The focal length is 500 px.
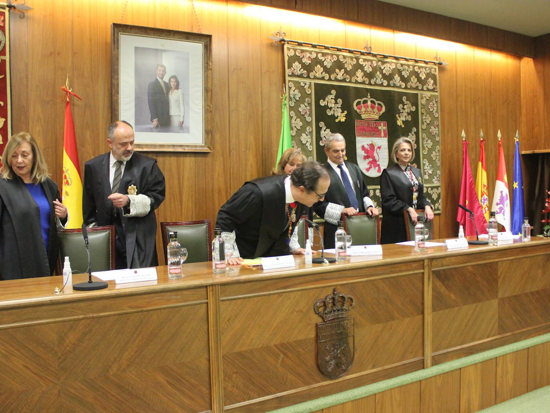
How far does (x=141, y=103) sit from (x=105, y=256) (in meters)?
1.69

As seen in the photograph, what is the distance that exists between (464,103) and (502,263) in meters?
3.63

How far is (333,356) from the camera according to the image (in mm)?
2307

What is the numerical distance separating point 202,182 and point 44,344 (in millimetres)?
2755

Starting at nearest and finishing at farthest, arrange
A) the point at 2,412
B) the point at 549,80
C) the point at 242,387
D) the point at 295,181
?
the point at 2,412
the point at 242,387
the point at 295,181
the point at 549,80

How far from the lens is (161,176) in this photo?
321 cm

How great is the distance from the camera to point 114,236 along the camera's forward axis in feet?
9.25

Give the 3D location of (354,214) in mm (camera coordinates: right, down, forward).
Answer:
(594, 59, 3755)

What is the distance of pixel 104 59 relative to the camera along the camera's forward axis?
12.9ft

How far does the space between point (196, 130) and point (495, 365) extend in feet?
9.28

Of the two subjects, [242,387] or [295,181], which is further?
[295,181]

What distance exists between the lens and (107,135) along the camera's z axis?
3828mm

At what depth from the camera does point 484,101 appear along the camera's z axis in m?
6.36

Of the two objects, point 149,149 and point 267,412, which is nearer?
point 267,412

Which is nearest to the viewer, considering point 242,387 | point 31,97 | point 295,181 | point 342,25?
point 242,387

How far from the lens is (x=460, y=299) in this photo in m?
2.80

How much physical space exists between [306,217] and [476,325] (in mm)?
1170

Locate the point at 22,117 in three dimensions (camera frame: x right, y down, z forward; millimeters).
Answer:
(-1859, -658, 3652)

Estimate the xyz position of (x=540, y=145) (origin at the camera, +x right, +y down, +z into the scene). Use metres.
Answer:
(3.50, -0.80, 6.68)

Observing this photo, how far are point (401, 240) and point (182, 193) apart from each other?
1873 mm

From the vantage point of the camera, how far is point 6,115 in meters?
3.55

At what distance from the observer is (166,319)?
1917mm

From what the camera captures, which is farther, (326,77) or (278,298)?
(326,77)
